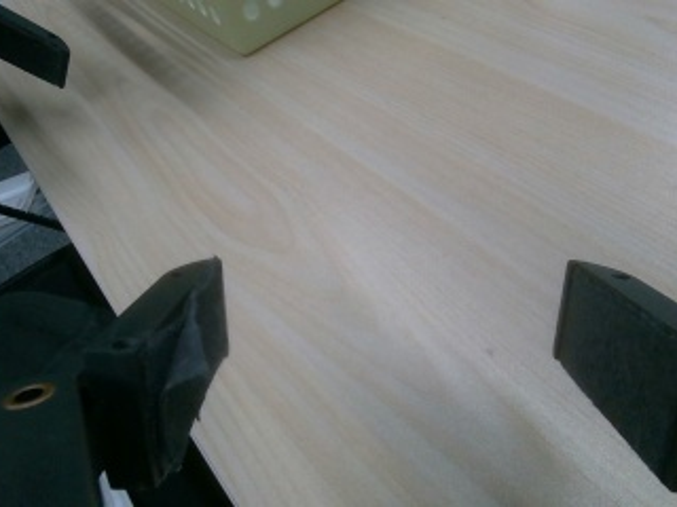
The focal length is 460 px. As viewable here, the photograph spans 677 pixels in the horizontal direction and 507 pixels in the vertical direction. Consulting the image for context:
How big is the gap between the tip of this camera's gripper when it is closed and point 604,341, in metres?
0.049

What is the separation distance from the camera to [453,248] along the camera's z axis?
0.524ft

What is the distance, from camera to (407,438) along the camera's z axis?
0.128m

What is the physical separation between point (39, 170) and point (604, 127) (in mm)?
260

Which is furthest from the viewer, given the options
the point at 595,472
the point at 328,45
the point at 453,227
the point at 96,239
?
the point at 328,45

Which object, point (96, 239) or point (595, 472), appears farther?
point (96, 239)

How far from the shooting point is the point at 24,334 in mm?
262

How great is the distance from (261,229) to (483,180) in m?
0.088

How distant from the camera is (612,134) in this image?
0.174m

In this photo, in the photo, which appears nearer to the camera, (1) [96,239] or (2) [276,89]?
(1) [96,239]

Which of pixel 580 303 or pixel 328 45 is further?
pixel 328 45

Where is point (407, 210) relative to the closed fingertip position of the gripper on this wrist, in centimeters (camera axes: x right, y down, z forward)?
(1.5, -2.3, 6.1)

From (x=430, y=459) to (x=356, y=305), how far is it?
0.053 metres

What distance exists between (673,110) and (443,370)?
0.140 m

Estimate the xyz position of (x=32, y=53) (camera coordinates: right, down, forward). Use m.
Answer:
(-0.152, -0.100, 0.230)

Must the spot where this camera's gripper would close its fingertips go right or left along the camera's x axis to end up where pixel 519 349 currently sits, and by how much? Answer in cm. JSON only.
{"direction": "right", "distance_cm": 4.2}

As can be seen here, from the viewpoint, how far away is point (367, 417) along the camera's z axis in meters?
0.134

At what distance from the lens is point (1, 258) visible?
3.662ft

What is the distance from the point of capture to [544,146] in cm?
17.7

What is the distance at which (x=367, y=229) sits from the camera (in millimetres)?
172

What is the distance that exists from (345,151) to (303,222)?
0.132ft

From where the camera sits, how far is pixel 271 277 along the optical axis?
168mm

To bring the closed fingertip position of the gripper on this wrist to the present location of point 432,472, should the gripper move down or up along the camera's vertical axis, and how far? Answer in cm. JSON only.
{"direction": "down", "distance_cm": 5.2}

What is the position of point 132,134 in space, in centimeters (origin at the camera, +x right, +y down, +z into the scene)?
(-10.4, -6.1, 23.4)

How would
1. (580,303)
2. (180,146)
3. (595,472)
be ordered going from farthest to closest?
(180,146) → (595,472) → (580,303)

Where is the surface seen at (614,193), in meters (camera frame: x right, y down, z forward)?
(0.097, -0.021, 0.159)

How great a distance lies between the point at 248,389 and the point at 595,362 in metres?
0.100
